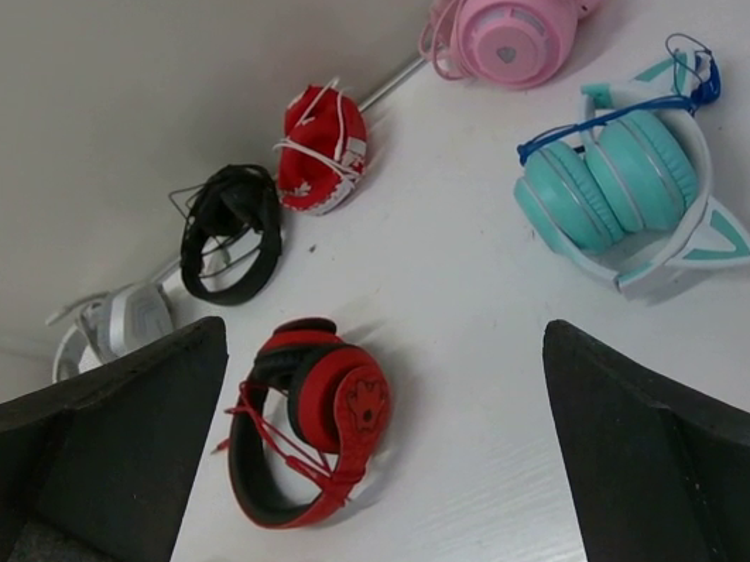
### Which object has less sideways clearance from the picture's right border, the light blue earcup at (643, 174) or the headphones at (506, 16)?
The light blue earcup

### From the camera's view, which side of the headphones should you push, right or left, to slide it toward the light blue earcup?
Left

